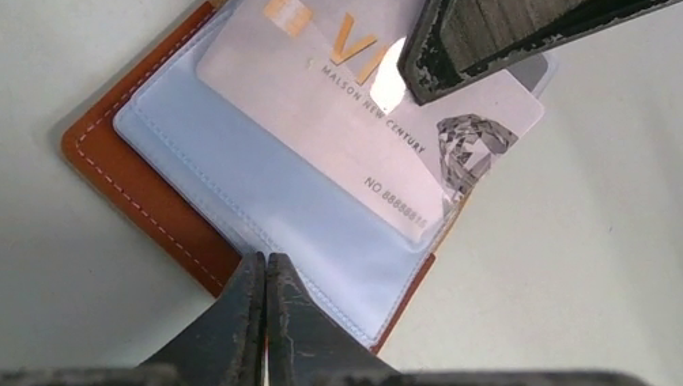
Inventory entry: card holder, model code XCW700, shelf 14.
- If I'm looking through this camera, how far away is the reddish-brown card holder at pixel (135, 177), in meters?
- 0.138 m.
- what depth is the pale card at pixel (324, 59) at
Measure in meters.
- 0.157 m.
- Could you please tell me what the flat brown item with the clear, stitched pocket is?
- A card holder
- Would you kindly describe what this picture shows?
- A pale card sits partly in the clear pocket of a brown card holder on a light surface, with dark gripper parts reaching in from the top and bottom.
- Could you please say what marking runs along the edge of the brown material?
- A line of pale stitching
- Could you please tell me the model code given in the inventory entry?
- The model code is XCW700.
